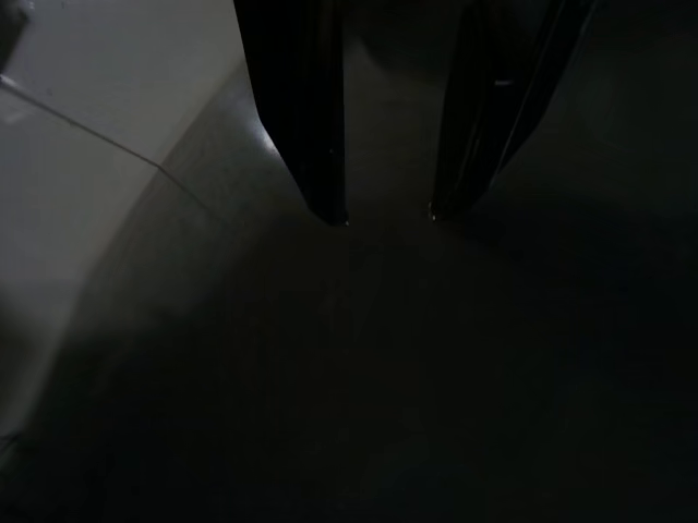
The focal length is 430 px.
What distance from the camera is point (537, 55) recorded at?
0.07m
